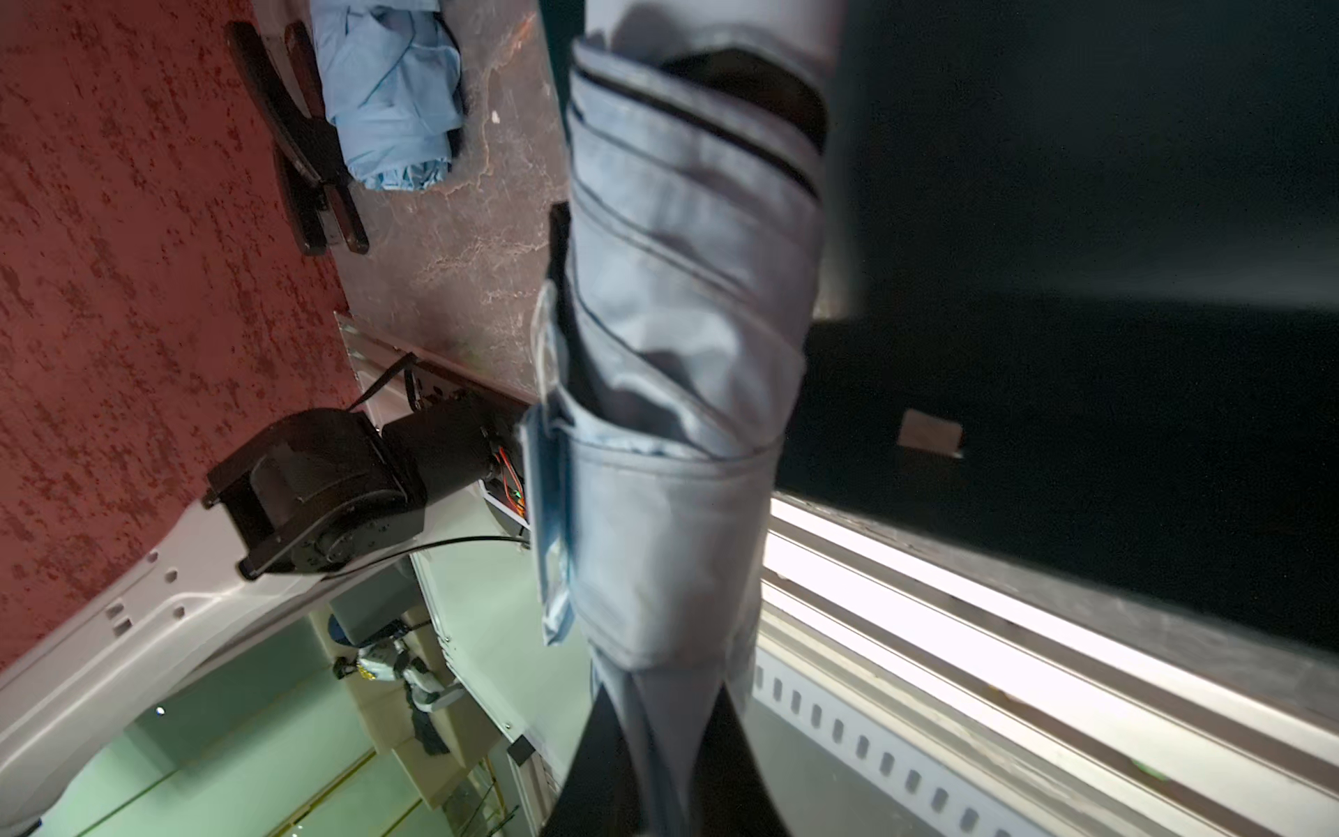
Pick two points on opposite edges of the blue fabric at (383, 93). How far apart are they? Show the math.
Actual span ~ 6.5 cm
Edge pixels: (323, 96), (457, 90)
Apparent span = sqrt((457 - 323)**2 + (96 - 90)**2) = 134 px
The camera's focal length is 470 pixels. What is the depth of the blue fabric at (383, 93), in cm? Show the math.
Depth = focal length * actual span / apparent span = 470 * 6.5 / 134 = 22.8 cm
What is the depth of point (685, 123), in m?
0.06
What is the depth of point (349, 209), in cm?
39.8
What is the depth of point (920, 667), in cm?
19.1
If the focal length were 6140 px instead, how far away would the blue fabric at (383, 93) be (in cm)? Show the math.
Depth = focal length * actual span / apparent span = 6140 * 6.5 / 134 = 297.8 cm
